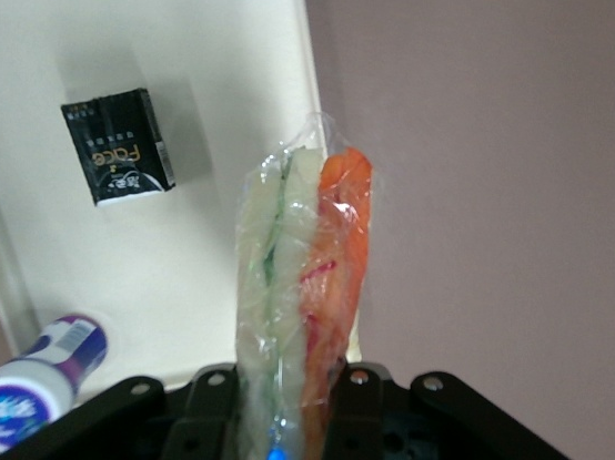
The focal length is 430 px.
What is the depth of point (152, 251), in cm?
33.3
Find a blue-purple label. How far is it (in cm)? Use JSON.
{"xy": [27, 394], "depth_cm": 26.1}
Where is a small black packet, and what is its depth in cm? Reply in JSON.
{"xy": [118, 146], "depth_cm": 28.8}
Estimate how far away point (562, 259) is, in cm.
37.3
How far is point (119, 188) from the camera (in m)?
0.294
